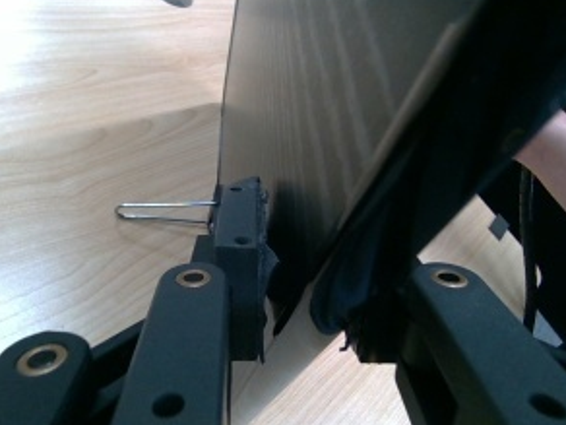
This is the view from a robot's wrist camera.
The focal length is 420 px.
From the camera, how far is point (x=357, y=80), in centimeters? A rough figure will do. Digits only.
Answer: 6
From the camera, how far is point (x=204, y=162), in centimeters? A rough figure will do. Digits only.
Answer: 36
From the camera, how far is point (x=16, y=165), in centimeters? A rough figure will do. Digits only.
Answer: 27
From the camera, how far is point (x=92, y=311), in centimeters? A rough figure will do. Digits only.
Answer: 25
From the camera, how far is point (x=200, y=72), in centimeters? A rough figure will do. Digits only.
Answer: 42
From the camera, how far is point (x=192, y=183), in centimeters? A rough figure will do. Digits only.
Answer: 34
